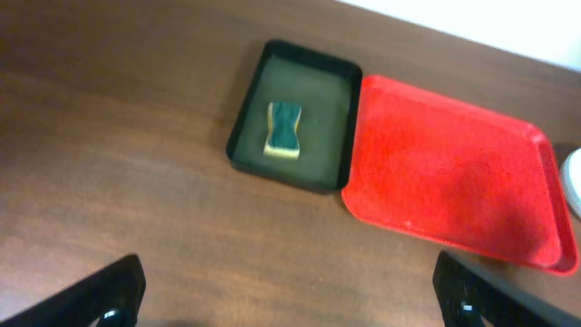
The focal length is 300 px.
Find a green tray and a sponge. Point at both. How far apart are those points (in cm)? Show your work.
Green tray: at (312, 100), depth ≈ 53.6 cm
Sponge: at (283, 129), depth ≈ 46.4 cm
Difference in the image plane ≈ 8.0 cm
Depth difference = 53.6 − 46.4 = 7.2 cm
Distance = √(difference in the image plane² + depth difference²) = √(8.0² + 7.2²) = 10.8 cm
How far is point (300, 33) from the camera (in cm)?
61.4
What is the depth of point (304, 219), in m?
0.436
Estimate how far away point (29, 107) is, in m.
0.433
